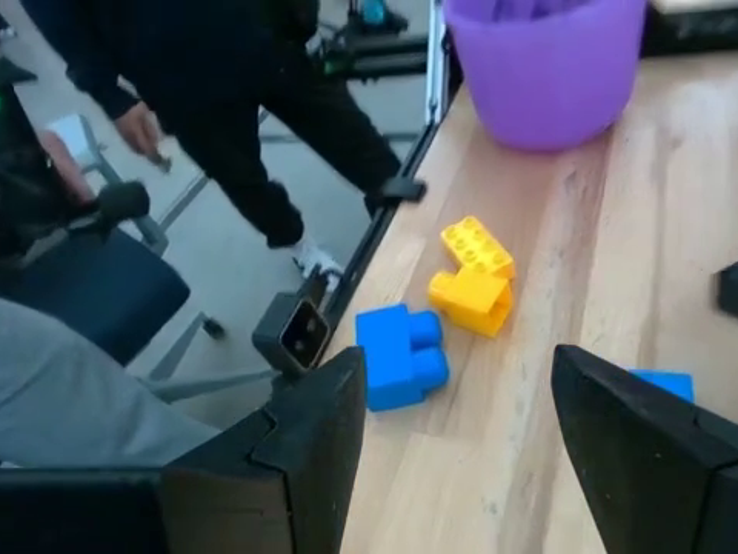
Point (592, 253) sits 37.0 cm from the camera.
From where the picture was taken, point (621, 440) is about 7.3 cm away.
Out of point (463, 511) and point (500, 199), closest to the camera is point (463, 511).
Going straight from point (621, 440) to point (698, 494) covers 1.7 cm.
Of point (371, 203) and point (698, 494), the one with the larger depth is point (371, 203).
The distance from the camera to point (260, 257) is 188.0 cm.
